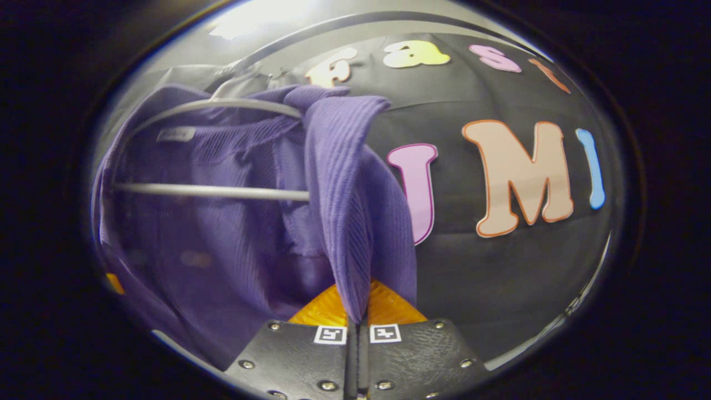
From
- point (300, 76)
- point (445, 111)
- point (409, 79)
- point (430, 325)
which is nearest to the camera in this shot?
point (430, 325)

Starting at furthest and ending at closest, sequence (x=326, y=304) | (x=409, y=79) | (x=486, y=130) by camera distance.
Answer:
(x=409, y=79) → (x=486, y=130) → (x=326, y=304)

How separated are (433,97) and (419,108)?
6.1cm

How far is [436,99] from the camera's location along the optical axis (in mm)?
355

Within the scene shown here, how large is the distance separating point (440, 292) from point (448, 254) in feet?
0.397

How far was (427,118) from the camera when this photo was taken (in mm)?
368

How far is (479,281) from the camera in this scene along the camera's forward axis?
1.051 feet

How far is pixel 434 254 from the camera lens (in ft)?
1.239

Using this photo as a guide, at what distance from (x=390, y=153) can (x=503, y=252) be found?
39.9 centimetres

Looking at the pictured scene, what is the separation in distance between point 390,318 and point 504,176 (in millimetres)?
395

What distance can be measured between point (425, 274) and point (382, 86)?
2.017 ft

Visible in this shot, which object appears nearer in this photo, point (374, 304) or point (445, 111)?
point (374, 304)

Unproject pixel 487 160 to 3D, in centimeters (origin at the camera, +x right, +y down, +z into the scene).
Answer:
(28.5, -10.9, 29.7)

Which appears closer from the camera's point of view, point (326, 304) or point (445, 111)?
point (326, 304)

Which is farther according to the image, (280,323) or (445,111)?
(445,111)

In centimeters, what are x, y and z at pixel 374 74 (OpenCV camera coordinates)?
(5.9, -50.0, 44.3)

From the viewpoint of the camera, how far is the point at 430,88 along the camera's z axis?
362 millimetres

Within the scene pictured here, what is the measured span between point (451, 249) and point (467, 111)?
386 millimetres

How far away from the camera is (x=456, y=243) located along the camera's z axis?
35.4 cm

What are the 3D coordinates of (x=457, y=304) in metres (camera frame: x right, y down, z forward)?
(0.264, 0.294, 0.338)

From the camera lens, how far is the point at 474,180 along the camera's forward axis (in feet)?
1.076

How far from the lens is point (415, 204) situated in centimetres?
39.2

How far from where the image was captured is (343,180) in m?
0.077
